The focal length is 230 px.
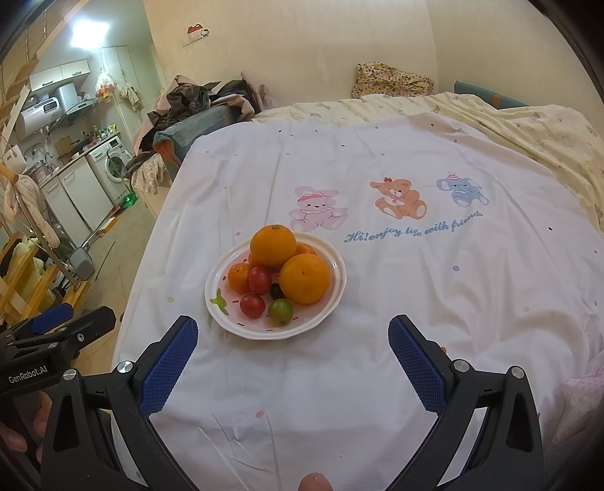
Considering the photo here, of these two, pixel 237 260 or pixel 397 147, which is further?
pixel 397 147

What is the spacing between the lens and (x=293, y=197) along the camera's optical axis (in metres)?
0.489

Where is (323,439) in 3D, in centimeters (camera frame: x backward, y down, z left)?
(-16.2, 17.4, -2.8)

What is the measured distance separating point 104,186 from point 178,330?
2945mm

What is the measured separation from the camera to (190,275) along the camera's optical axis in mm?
359

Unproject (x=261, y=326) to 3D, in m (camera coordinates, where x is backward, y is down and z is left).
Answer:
(-0.283, 0.096, 0.040)

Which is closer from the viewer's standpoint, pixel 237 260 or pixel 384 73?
pixel 237 260

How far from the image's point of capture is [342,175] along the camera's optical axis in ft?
1.707

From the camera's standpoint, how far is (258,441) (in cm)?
17.0

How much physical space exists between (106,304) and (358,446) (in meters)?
1.558

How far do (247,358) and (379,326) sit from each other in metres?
0.162

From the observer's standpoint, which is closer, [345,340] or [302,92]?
[345,340]

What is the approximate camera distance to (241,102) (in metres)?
0.882

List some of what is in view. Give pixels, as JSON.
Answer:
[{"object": "yellow patterned quilt", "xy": [547, 131]}]

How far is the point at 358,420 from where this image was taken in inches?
6.68

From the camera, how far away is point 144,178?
2.543ft

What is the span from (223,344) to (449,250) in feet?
1.151

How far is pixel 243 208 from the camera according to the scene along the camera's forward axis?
48.5cm
